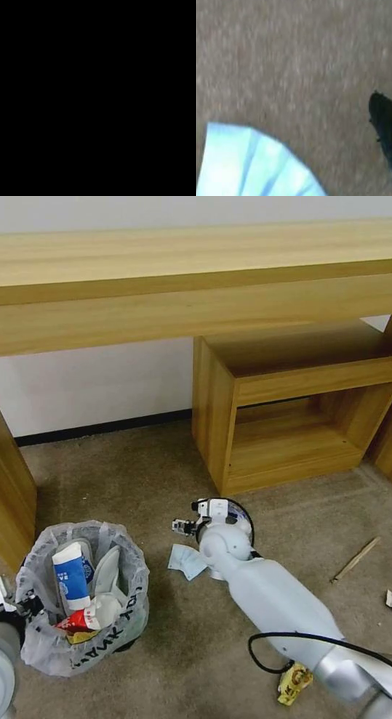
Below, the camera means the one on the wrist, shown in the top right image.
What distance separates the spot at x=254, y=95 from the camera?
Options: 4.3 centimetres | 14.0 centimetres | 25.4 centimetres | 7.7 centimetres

25.4 centimetres

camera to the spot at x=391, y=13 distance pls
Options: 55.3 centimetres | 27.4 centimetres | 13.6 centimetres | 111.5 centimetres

27.4 centimetres

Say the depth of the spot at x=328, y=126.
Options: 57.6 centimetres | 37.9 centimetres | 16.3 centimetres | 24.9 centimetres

24.9 centimetres

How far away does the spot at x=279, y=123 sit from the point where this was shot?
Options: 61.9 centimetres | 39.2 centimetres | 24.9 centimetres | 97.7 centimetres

24.9 centimetres

